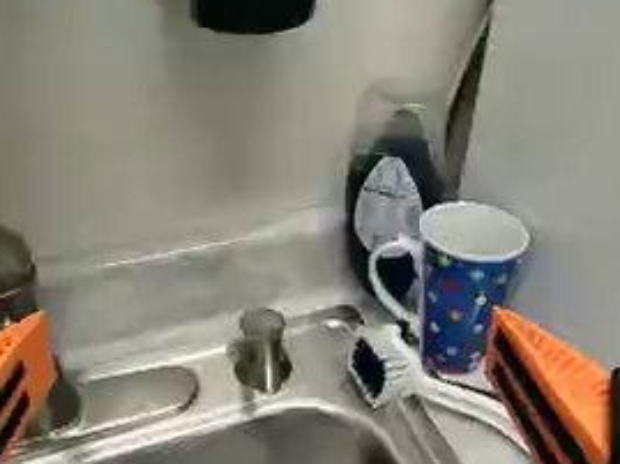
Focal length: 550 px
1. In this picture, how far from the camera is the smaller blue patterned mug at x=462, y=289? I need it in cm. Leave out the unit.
47.0
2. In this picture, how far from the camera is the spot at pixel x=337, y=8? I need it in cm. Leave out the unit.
47.8
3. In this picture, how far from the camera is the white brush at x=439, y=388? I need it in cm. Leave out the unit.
48.7
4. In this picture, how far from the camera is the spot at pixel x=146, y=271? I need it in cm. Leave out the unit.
52.7
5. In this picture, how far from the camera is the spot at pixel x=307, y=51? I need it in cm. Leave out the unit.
49.3
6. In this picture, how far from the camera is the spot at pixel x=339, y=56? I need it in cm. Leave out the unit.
50.7
